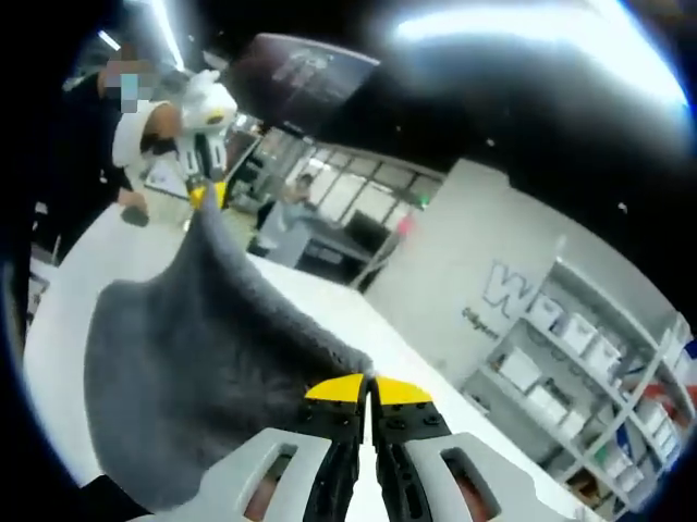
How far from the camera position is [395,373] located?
2.176ft

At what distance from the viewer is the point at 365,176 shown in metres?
4.695

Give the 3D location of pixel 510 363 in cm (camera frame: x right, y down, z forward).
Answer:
(132.0, 83.6, 165.8)

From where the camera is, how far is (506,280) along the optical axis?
7.305 ft

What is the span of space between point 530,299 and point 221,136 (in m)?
2.721

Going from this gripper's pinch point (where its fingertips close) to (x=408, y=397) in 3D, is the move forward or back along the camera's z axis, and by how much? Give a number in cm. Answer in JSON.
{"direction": "back", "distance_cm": 3.7}

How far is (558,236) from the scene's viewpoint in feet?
6.316

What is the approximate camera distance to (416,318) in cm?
269.5

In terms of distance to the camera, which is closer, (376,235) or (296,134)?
(296,134)

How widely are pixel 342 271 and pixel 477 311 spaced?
65.57 inches

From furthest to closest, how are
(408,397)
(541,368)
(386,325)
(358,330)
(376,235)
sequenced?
(376,235), (541,368), (386,325), (358,330), (408,397)

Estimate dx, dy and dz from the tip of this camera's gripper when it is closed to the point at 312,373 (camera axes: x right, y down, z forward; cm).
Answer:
(-4.4, 1.1, 0.8)

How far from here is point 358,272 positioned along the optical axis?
2.996 meters

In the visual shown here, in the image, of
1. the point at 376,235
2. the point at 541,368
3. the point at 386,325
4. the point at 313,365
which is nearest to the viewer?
the point at 313,365

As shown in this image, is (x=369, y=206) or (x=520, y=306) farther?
(x=369, y=206)

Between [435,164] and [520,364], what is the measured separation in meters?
3.375

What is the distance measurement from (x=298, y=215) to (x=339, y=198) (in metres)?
2.709

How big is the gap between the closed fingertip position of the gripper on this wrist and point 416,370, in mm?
731

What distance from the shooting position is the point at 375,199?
4.392 metres

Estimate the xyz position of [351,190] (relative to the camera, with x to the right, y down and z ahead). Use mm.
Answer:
(-260, -1741, 4825)

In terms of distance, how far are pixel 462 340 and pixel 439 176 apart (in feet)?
8.941

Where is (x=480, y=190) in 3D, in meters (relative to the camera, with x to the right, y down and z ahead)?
(1.469, -1.003, 2.513)

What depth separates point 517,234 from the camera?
2.232m

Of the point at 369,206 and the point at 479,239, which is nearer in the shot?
the point at 479,239

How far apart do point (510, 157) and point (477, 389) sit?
264.6cm

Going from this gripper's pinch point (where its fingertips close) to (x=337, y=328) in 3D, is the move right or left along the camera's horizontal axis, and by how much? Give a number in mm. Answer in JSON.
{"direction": "left", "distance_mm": 93}

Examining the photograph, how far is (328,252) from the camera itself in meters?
2.556
